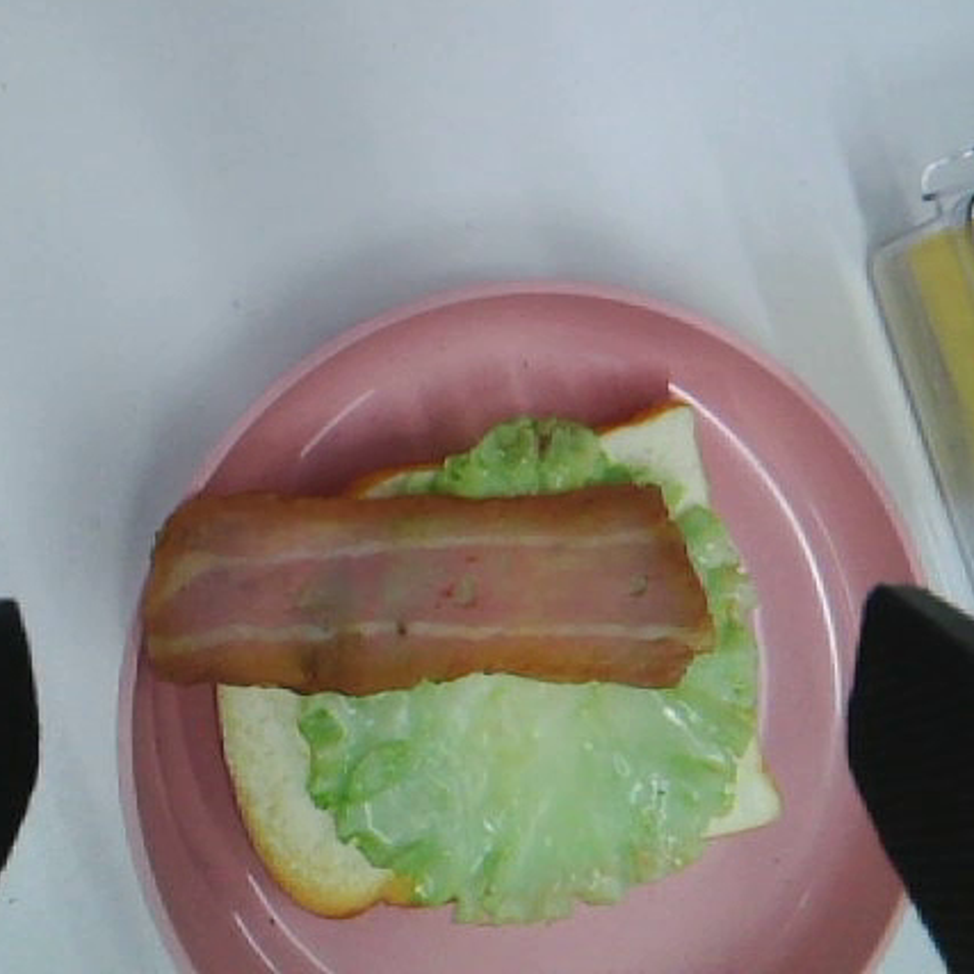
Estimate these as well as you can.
With the gripper as reference, the pink plate at 799,895 sits to the right.
The left/right gap between the gripper fingers and the bacon strip at 313,596 measures 28 mm left.
Depth-wise, along the approach, the bacon strip at 313,596 lies in front of the fingers by 121 mm.
In the gripper's forward direction, the gap from the tips to the pink plate at 799,895 measures 130 mm.
On the wrist cam picture, the pink plate at 799,895 is away from where the fingers aim, vertically, by 163 mm down.
